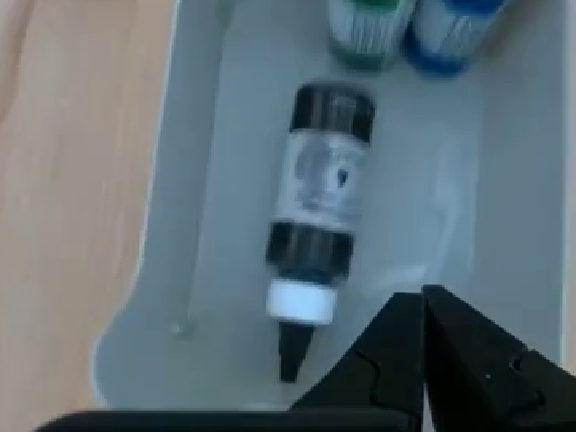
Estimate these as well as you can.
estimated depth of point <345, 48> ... 21.3 centimetres
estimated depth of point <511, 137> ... 20.6 centimetres
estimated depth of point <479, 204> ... 22.3 centimetres
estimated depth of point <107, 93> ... 25.0 centimetres
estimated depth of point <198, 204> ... 23.4 centimetres
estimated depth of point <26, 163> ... 24.9 centimetres
